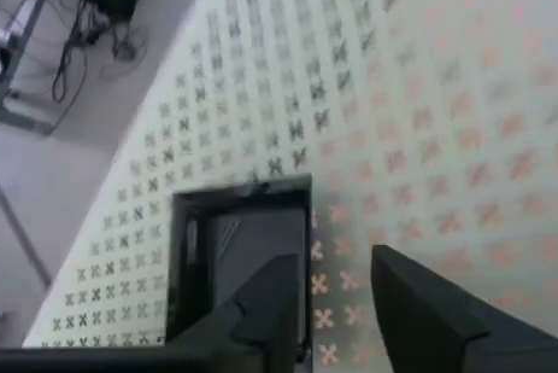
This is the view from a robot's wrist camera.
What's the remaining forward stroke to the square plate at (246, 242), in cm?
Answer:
3.0 cm
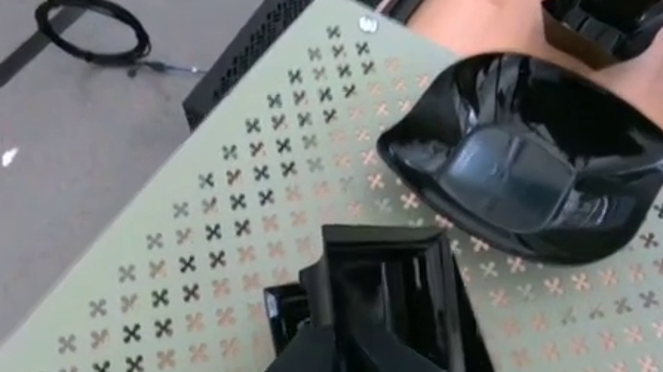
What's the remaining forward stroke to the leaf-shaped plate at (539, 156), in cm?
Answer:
8.1 cm
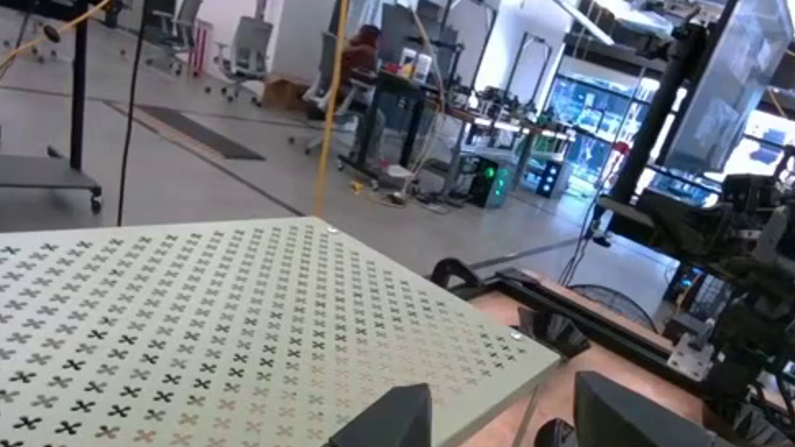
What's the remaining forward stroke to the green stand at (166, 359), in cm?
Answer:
9.0 cm
